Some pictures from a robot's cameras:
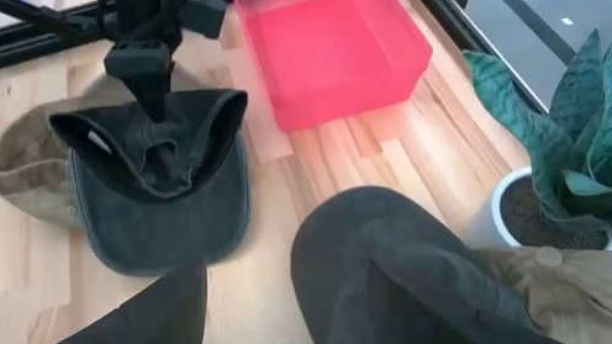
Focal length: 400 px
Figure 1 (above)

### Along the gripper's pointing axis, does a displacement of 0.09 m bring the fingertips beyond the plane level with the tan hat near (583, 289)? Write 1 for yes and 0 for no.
0

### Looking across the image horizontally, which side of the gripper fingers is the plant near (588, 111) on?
right

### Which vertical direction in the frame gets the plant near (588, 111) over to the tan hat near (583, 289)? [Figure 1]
down

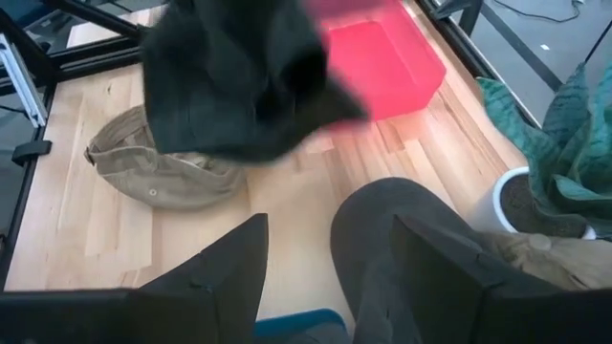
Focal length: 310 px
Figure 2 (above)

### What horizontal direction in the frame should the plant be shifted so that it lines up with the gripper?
left

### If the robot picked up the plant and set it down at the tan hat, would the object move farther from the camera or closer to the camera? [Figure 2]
farther

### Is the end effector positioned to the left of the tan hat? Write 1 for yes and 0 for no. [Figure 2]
0

